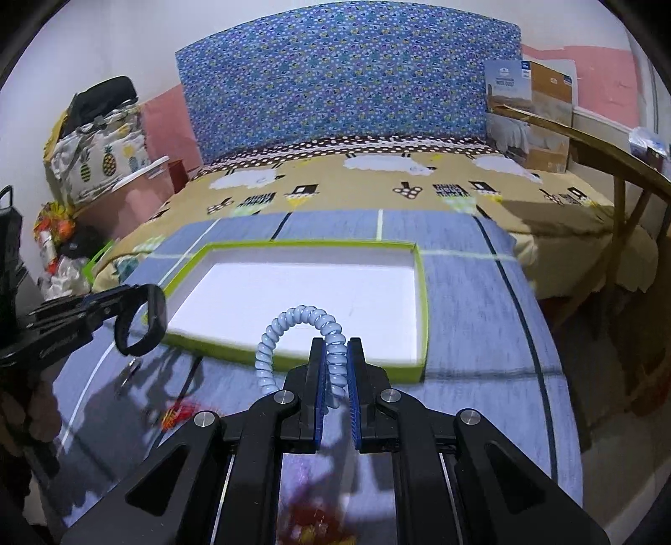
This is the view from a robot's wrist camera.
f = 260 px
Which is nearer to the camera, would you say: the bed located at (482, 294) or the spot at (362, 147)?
The bed located at (482, 294).
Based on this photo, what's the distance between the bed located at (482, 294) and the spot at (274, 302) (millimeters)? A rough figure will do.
221 mm.
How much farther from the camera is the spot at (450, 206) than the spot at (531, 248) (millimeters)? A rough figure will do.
119 mm.
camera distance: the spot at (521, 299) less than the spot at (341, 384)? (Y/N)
N.
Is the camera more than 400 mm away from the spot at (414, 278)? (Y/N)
N.
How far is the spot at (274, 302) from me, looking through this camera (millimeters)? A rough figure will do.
269 mm.
